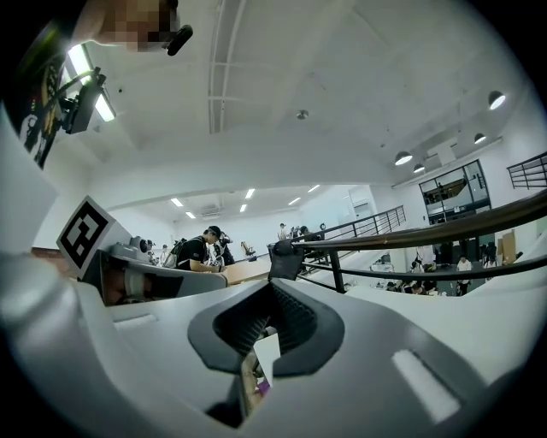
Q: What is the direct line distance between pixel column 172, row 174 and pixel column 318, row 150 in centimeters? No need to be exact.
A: Around 332 cm.
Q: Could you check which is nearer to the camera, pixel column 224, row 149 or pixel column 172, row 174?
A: Pixel column 172, row 174.
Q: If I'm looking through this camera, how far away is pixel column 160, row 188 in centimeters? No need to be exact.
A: Around 178 cm.
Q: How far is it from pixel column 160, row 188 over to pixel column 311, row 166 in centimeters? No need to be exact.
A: Around 318 cm.
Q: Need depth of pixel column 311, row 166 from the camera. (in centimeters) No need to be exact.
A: Around 294 cm.
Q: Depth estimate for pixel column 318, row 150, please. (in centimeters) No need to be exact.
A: Around 305 cm.
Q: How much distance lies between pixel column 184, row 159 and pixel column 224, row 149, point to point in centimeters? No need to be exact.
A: Around 79 cm.
